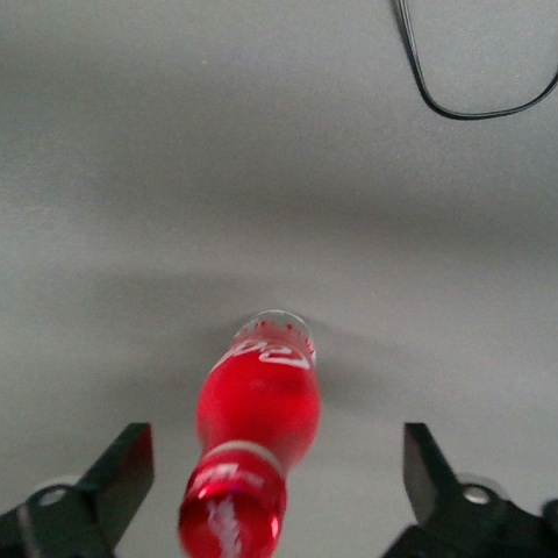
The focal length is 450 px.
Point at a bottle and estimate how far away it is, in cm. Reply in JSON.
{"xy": [257, 406], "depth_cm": 15.1}
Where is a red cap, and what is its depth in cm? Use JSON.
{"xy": [231, 512], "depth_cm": 10.8}
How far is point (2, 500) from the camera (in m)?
0.291
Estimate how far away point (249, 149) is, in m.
0.272
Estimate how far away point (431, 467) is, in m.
0.110
